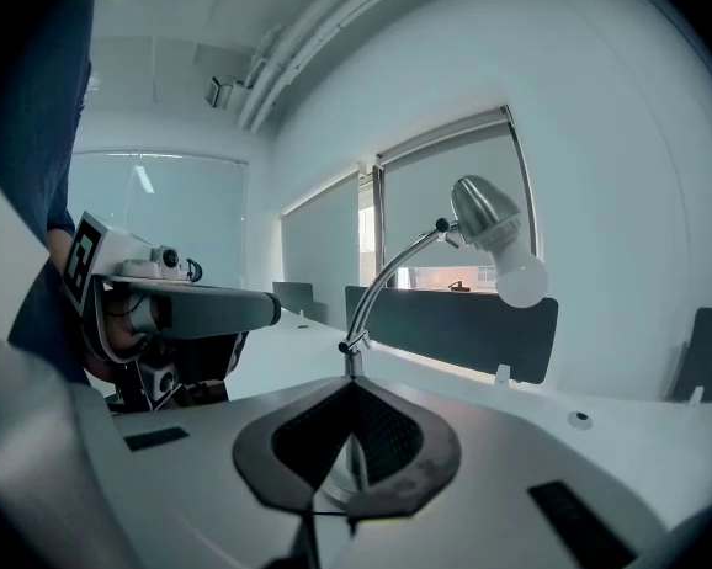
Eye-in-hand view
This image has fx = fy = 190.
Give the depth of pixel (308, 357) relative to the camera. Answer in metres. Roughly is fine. About 0.70m
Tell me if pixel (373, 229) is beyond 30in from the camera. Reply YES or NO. YES
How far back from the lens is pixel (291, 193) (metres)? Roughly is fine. About 1.51m
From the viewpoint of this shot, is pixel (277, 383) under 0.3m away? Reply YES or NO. NO
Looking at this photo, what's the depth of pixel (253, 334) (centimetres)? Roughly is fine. About 95cm
